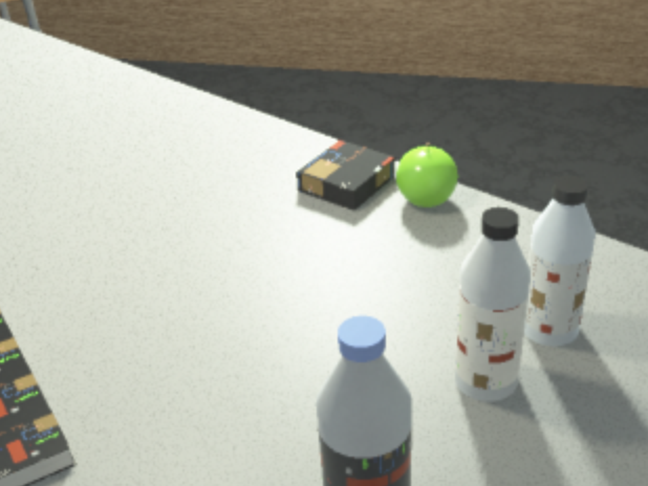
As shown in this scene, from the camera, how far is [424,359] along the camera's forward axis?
0.822 meters

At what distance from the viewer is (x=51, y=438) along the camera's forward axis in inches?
29.17

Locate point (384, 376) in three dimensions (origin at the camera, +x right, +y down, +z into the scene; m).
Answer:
(0.039, 0.085, 0.557)

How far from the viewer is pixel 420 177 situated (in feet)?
3.257

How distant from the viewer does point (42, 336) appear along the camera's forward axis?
88.1 cm

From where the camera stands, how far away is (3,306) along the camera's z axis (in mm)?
922

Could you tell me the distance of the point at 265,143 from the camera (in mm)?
1174

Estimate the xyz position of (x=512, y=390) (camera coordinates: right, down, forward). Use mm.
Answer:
(171, 133, 776)

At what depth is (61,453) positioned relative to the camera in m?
0.732

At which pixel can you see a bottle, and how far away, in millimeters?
(365,449), 565 millimeters

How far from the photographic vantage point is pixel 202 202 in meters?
1.064
